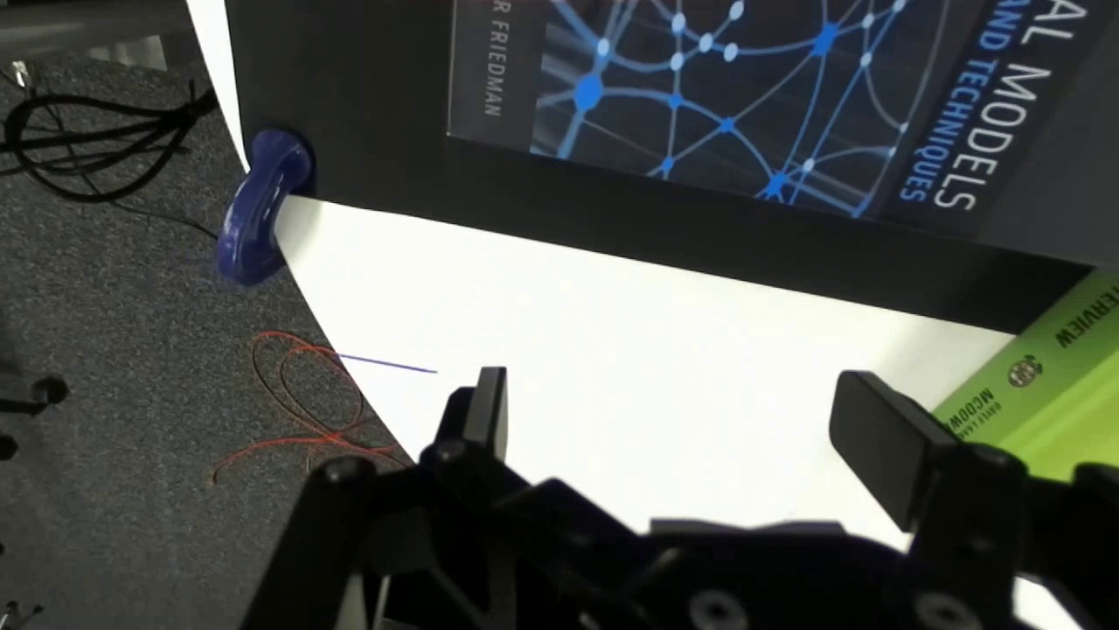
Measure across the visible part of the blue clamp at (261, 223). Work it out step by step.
Actual size ~ 8.7 cm
Edges: (241, 283), (294, 132)
Apparent size = sqrt((294 - 241)**2 + (283 - 132)**2) = 160 px
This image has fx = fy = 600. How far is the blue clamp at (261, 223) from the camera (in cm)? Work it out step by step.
Distance = focal length * actual size / apparent size = 600 * 8.7 / 160 = 32.6 cm
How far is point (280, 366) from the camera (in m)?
1.402
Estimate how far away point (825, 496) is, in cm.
37.6
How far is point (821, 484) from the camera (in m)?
0.371
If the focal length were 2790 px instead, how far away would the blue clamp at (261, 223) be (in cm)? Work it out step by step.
Distance = focal length * actual size / apparent size = 2790 * 8.7 / 160 = 151.7 cm
